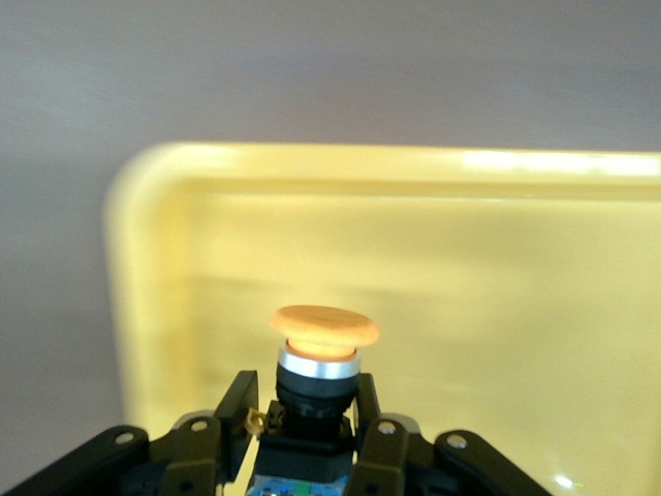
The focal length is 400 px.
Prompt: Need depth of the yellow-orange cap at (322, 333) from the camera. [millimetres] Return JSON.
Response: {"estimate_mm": 133}

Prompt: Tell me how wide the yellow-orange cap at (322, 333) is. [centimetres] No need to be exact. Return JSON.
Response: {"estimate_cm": 2}

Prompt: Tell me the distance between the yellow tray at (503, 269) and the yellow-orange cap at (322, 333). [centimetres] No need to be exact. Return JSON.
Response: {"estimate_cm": 13}

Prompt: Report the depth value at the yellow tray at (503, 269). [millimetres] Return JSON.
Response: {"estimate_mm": 216}

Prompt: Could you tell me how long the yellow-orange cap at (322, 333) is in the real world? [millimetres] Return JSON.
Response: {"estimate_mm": 35}

